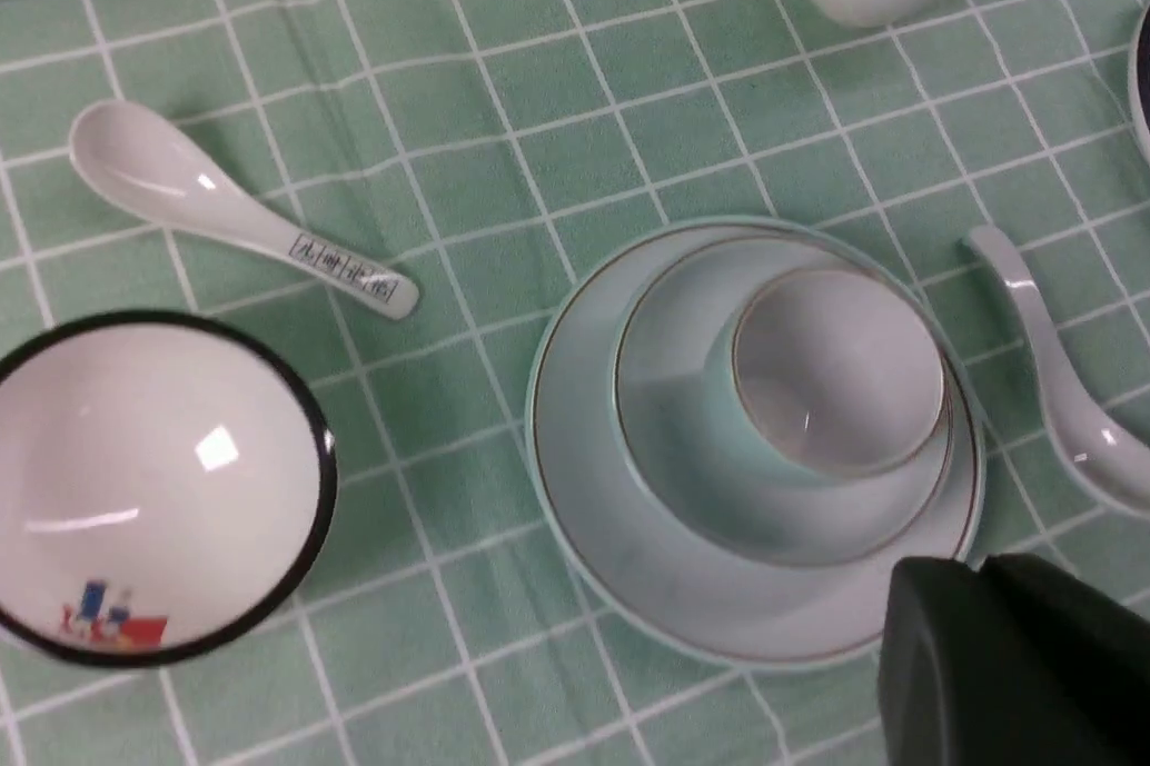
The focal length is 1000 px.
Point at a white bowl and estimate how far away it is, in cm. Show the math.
Location: (134, 489)
Edge pixels: (3, 359), (266, 615)
Apparent size = sqrt((266 - 3)**2 + (615 - 359)**2) = 367 px
True size ~ 11.0 cm
Distance from the camera = focal length * true size / apparent size = 1000 * 11.0 / 367 = 30.0 cm
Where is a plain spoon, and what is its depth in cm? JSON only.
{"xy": [138, 161], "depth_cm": 36.3}
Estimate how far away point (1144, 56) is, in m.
0.470
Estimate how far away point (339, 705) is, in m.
0.345
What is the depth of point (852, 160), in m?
0.449
